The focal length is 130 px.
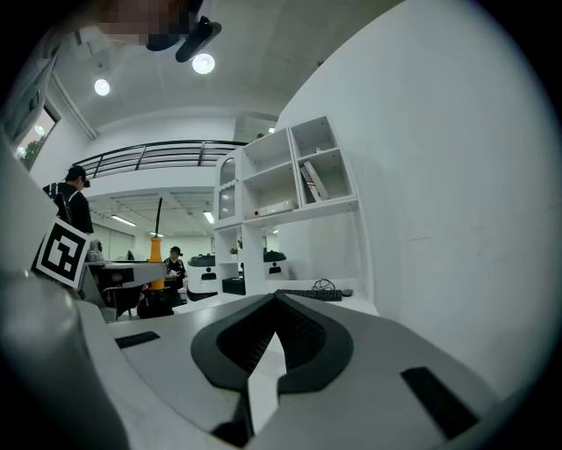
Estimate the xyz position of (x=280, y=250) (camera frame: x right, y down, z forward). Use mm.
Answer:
(56, 364, 2164)

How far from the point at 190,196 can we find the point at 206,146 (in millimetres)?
1280

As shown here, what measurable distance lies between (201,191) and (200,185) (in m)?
0.230

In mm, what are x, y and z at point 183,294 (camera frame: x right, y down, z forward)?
(-1632, 1159, 1925)

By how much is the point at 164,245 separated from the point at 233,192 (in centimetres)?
568.0

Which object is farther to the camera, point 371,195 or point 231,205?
point 231,205

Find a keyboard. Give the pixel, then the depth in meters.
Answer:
[310,293], 0.737 meters

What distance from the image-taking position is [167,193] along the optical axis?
7.778ft

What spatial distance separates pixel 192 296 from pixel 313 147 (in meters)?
1.866

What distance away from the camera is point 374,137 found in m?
0.668

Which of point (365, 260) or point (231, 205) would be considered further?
point (231, 205)

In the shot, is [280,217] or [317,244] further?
[317,244]

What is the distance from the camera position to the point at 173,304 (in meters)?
1.305

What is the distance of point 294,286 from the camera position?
89.6cm

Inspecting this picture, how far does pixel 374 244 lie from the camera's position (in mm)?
734

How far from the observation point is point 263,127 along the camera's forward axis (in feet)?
12.706

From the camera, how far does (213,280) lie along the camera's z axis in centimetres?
132.0

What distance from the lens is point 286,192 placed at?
39.67 inches
